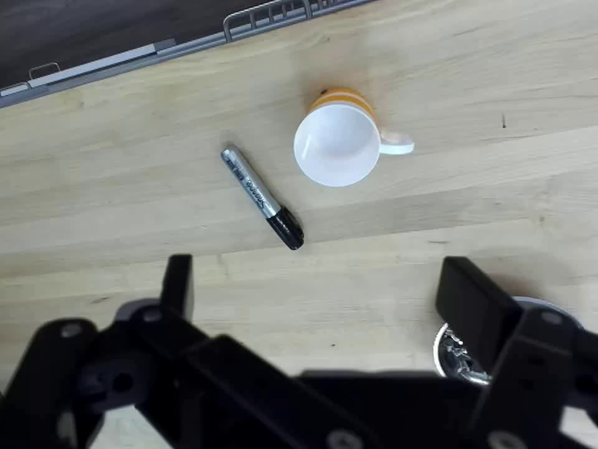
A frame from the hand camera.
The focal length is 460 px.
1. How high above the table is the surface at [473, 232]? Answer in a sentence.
It's 0.0 inches up.
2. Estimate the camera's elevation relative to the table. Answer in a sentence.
It's 18.4 inches up.
